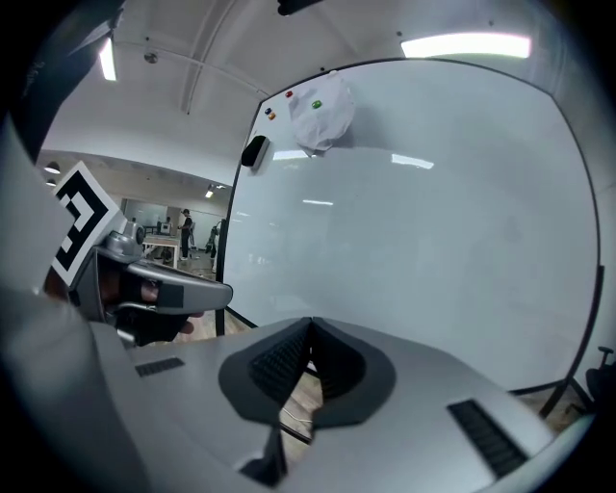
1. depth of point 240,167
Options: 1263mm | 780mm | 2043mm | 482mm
482mm
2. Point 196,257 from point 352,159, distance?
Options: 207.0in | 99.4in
207.0in
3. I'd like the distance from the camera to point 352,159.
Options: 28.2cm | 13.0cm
28.2cm
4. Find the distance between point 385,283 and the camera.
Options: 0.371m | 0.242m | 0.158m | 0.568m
0.242m
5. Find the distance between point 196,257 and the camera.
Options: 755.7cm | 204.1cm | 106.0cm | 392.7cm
392.7cm
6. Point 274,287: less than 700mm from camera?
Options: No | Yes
Yes
